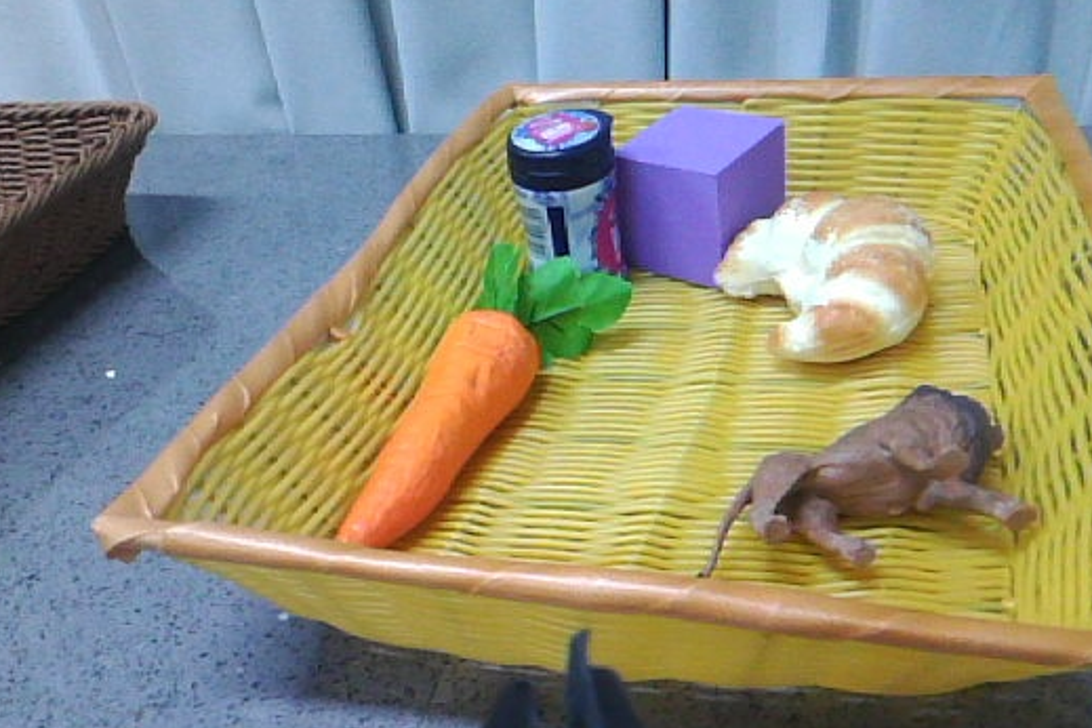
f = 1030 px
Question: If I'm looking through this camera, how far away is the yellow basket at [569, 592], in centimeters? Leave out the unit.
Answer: 25.0

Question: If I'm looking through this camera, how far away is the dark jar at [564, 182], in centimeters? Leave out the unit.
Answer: 45.1

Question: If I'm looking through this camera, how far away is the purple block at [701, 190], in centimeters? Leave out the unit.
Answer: 46.5

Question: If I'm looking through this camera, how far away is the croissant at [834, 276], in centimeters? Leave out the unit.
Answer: 42.7

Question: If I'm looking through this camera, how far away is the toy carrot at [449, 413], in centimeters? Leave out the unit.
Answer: 38.0

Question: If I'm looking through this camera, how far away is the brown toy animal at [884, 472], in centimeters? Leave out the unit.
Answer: 33.4

